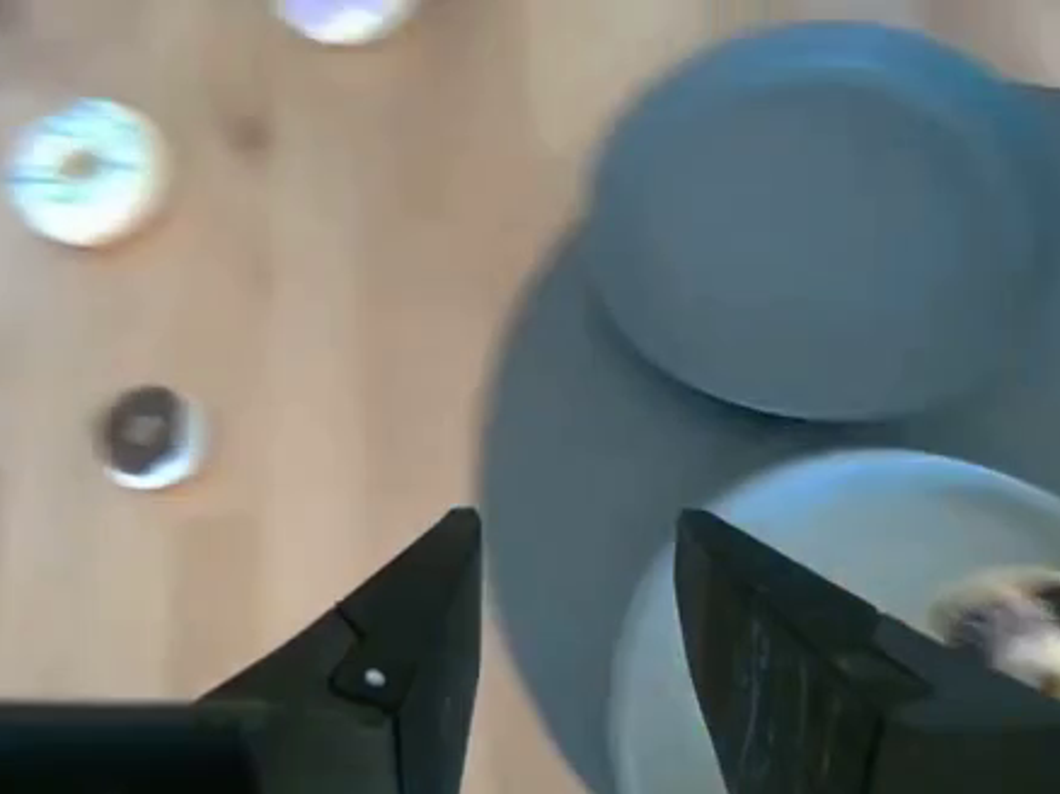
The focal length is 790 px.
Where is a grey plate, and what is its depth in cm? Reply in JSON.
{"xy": [824, 231], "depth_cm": 34.6}
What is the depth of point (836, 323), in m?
0.330
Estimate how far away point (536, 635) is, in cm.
31.5
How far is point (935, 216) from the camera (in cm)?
33.9
